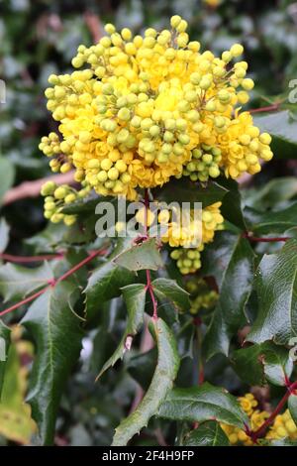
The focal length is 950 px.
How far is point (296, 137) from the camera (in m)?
0.316
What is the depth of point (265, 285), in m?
0.288
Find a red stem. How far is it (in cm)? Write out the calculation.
Location: (148, 271)
Edge pixels: (145, 189), (153, 319)
Size in the image = sqrt((153 - 145)^2 + (319 - 189)^2) = 130 px
Actual size ≈ 4.0 cm
Depth = focal length * actual size / size in the image = 950 * 4.0 / 130 = 29.2 cm
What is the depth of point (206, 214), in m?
0.291
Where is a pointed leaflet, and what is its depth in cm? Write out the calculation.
Location: (50, 353)
Edge pixels: (45, 444), (58, 284)
Size in the image = sqrt((58 - 45)^2 + (444 - 284)^2) = 161 px
Actual size ≈ 5.4 cm
Depth = focal length * actual size / size in the image = 950 * 5.4 / 161 = 31.9 cm
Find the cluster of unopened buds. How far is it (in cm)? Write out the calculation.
Location: (152, 119)
Edge pixels: (42, 139), (249, 115)
Size in the image = sqrt((249 - 42)^2 + (139 - 115)^2) = 208 px
Actual size ≈ 6.2 cm
Depth = focal length * actual size / size in the image = 950 * 6.2 / 208 = 28.3 cm
